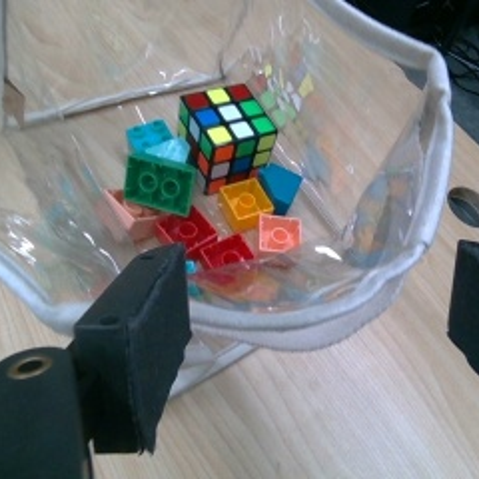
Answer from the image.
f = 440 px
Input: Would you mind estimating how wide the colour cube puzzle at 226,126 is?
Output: 6.2cm
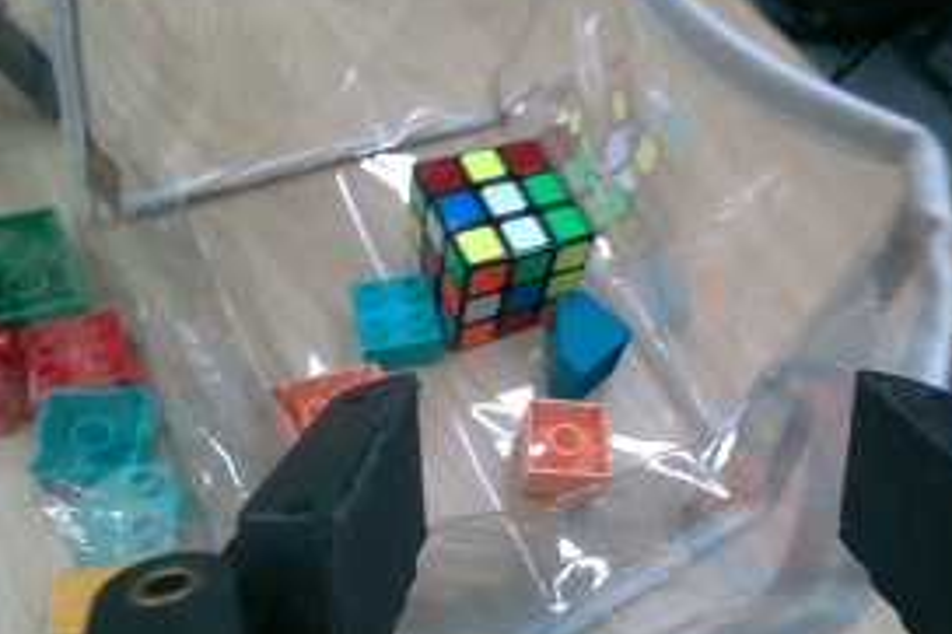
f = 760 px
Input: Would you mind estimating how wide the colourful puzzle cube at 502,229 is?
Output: 6.8cm
